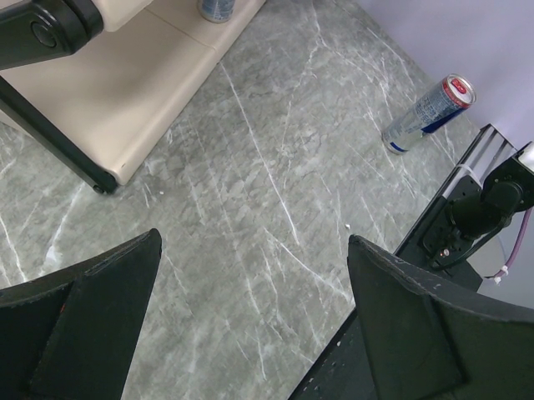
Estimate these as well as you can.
Prompt: For a 3 cm opening, is the can @ (453, 95) narrow enough?
Response: no

